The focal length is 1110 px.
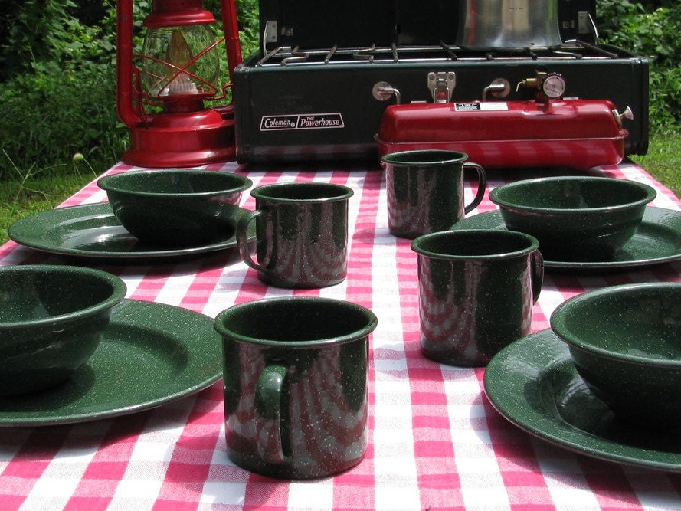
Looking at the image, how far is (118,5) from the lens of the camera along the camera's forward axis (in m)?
2.35

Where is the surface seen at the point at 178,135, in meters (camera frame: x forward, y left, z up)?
(2.28, 0.33, 0.25)

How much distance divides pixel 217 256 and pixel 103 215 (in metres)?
0.24

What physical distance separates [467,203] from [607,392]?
0.99 meters

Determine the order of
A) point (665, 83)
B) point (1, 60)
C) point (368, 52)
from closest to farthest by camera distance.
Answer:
point (368, 52), point (665, 83), point (1, 60)

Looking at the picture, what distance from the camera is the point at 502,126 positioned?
198 centimetres

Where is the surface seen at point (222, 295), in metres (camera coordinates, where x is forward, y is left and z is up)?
(1.34, 0.14, -0.05)

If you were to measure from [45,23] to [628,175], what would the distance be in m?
5.77

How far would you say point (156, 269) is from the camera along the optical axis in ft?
4.80

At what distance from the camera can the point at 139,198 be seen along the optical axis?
1.44 metres

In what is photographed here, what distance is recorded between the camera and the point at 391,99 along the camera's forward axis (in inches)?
83.4

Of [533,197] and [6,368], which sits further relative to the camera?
[533,197]

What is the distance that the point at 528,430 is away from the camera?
85 centimetres

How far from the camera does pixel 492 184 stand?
2.02 metres

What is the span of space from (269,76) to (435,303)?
3.73ft

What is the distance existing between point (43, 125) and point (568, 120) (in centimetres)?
385

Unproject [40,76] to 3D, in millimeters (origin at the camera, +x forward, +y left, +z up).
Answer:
(6410, 1756, 1050)

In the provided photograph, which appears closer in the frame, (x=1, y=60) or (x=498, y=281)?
(x=498, y=281)

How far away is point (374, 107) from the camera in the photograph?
6.99 ft

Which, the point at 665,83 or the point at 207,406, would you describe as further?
the point at 665,83

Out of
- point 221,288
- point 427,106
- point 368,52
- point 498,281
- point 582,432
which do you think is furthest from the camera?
point 368,52

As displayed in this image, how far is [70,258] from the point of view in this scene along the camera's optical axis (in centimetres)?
150

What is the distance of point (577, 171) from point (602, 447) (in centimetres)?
127
